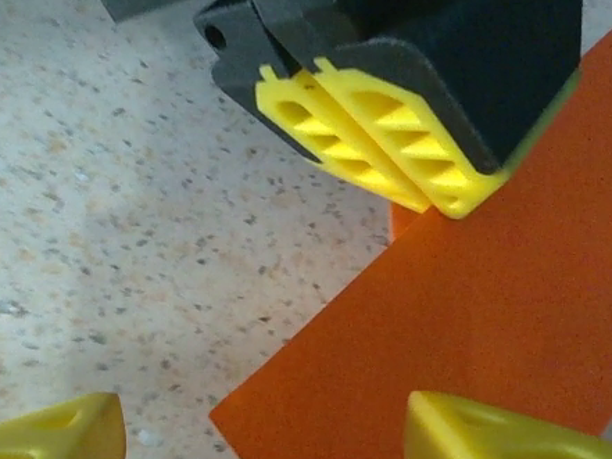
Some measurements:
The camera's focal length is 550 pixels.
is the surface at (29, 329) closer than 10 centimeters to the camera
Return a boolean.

False

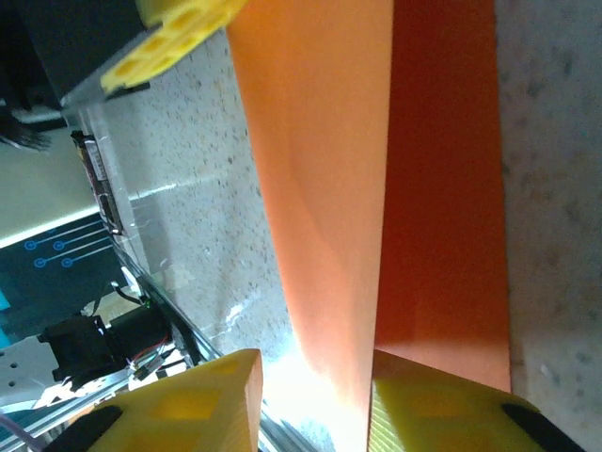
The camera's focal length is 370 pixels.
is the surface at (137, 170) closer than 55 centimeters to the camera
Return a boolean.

True

